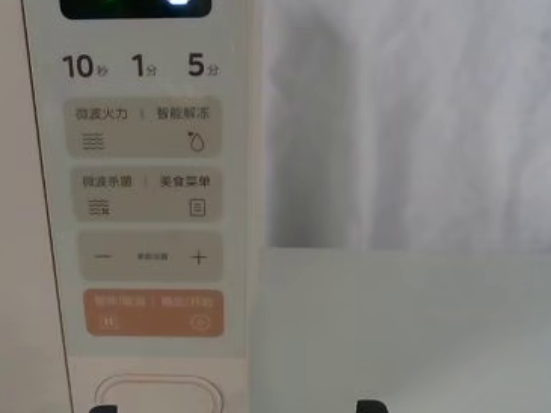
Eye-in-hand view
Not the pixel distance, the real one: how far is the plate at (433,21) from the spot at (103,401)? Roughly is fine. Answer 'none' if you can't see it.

none

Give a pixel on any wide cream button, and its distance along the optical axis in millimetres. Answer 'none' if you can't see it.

(159,400), 261 mm

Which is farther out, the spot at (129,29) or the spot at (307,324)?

The spot at (307,324).

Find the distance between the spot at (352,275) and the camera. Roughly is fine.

About 476 mm.

